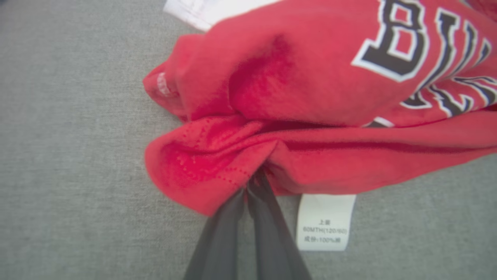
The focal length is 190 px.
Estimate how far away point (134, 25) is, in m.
0.149
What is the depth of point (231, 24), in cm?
6.3
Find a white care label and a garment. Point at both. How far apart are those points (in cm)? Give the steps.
White care label: at (325, 209), depth ≈ 10.0 cm
Garment: at (335, 91), depth ≈ 6.8 cm
Difference in the image plane ≈ 5.3 cm
Depth difference = 10.0 − 6.8 = 3.2 cm
Total distance = √(difference in the image plane² + depth difference²) = √(5.3² + 3.2²) = 6.2 cm
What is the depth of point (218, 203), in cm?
7.5
